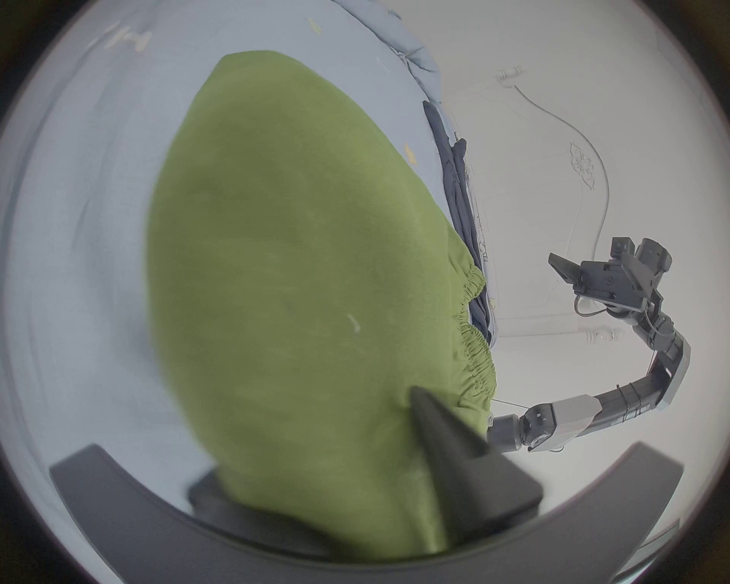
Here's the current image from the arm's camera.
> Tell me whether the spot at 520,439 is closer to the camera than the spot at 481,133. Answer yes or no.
yes
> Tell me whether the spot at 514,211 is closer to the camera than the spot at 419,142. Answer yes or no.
no
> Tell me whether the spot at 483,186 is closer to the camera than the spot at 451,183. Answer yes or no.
no
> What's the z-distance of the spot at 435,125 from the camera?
410 mm
